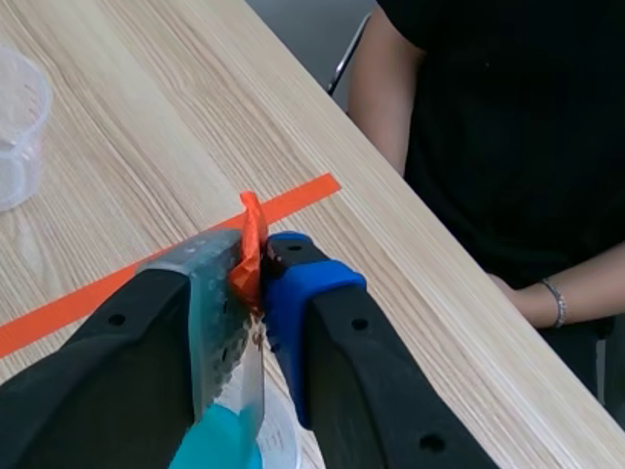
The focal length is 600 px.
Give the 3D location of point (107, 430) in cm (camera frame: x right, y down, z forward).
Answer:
(-2.7, 2.6, 7.9)

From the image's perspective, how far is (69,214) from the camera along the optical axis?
17.42 inches

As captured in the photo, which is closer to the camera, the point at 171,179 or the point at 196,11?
the point at 171,179

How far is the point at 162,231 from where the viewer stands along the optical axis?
0.459 m

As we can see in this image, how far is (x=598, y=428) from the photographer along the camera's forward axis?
481 mm

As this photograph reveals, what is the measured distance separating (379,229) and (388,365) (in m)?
0.446

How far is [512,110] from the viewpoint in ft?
2.114

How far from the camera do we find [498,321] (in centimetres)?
50.9

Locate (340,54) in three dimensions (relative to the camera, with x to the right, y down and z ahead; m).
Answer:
(0.048, -0.313, 1.040)

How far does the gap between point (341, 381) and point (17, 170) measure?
0.361 m

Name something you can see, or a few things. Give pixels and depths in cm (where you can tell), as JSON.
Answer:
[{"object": "strip", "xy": [246, 387]}, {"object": "red tag", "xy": [249, 245], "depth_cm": 12.6}]

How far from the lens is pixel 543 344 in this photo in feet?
1.672

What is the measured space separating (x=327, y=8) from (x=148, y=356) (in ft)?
3.158

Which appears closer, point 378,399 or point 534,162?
point 378,399

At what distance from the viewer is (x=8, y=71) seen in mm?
402

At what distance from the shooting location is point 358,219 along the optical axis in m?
0.521

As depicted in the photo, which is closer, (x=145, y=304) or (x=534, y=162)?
(x=145, y=304)

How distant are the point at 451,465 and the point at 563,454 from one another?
1.506ft
